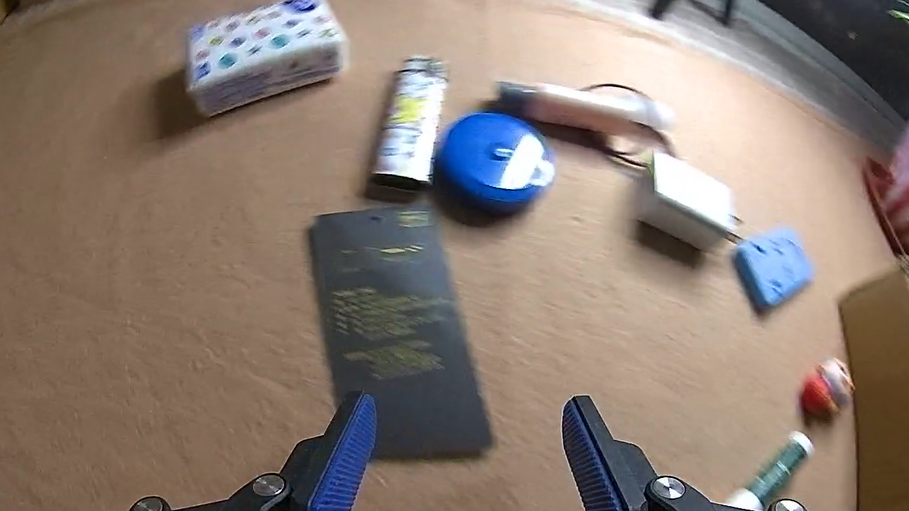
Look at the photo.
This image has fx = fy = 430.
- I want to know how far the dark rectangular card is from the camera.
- 15.9 centimeters.
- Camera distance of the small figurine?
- 17.9 centimeters.
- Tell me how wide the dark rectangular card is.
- 5.0 centimeters.
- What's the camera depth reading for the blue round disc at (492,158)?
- 17.9 centimeters.
